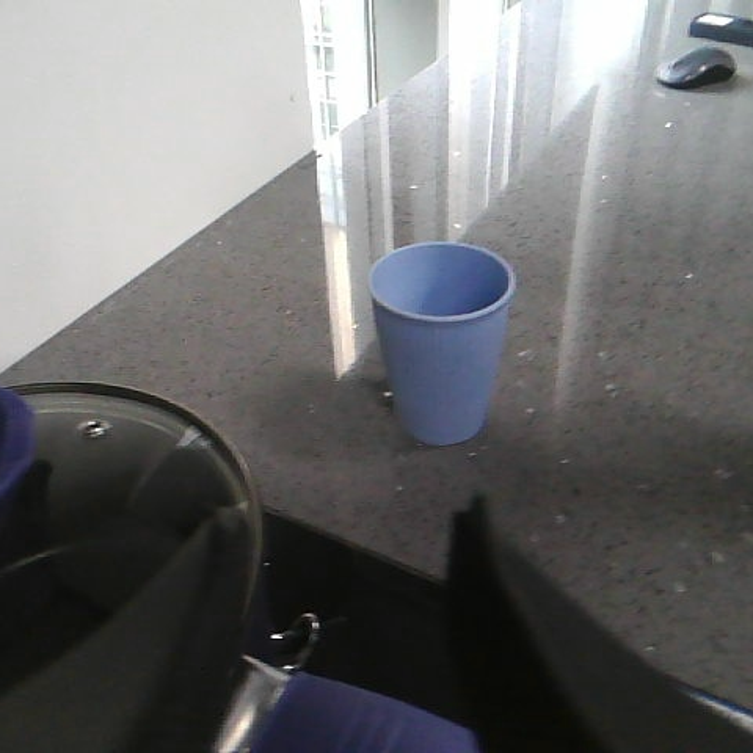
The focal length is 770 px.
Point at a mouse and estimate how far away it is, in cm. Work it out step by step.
Pixel: (695, 65)
Edge pixels: (656, 80), (733, 58)
Span in pixels = √((733 - 656)² + (80 - 58)²) = 80 px
True span ≈ 9.7 cm
Depth = focal length × true span / span in pixels = 770 × 9.7 / 80 = 93.4 cm
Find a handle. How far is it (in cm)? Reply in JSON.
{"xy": [360, 727], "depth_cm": 19.6}
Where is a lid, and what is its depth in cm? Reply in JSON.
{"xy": [134, 502], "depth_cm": 26.3}
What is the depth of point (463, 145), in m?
0.856
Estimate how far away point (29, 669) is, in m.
0.071
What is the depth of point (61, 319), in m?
0.578
